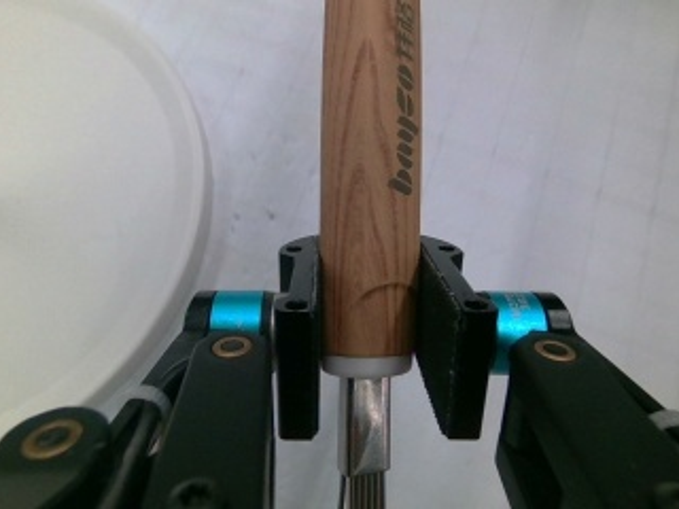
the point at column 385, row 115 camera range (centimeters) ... 9
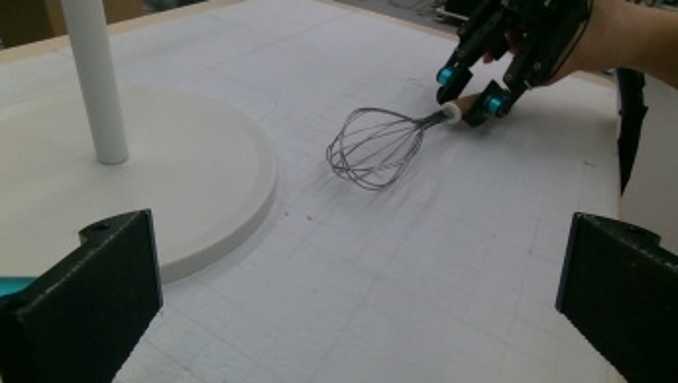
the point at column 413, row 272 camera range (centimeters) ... 25
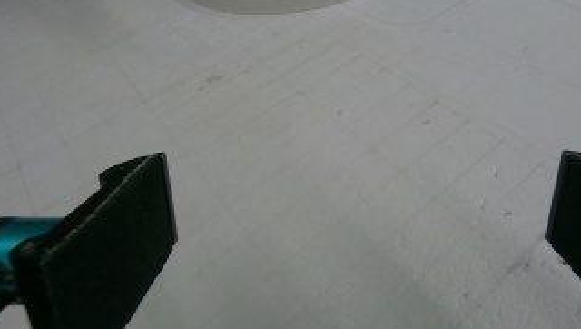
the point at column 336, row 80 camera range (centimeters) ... 22
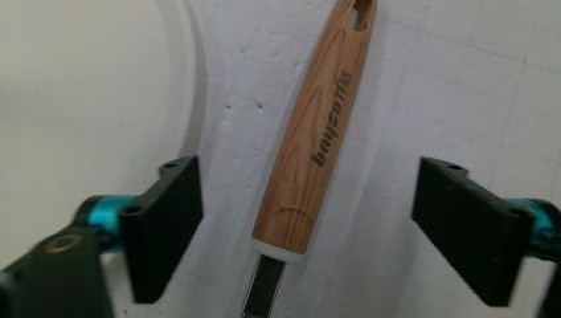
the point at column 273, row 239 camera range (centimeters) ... 10
